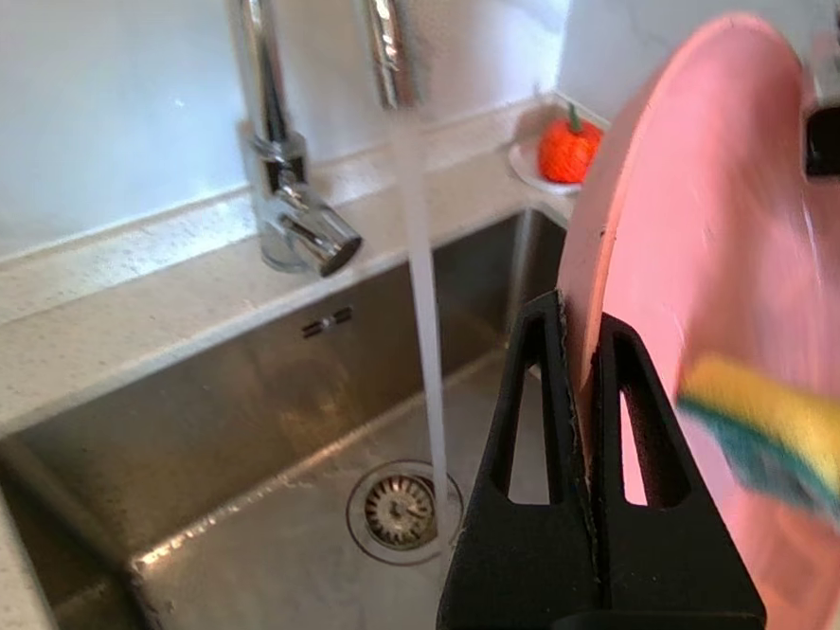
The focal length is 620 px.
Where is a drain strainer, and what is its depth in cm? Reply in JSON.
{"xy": [402, 513], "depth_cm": 67.1}
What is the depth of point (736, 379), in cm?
17.8
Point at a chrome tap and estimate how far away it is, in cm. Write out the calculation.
Position in the image: (278, 142)
Edge pixels: (233, 41), (323, 277)
Apparent size = √((323 - 233)² + (277 - 41)²) = 253 px
True size ≈ 16.9 cm
Depth = focal length · true size / apparent size = 620 · 16.9 / 253 = 41.4 cm
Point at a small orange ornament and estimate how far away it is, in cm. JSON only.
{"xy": [567, 153], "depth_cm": 65.3}
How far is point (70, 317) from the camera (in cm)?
48.1
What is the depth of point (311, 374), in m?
0.602
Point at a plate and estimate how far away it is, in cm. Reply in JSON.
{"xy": [719, 256], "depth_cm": 21.5}
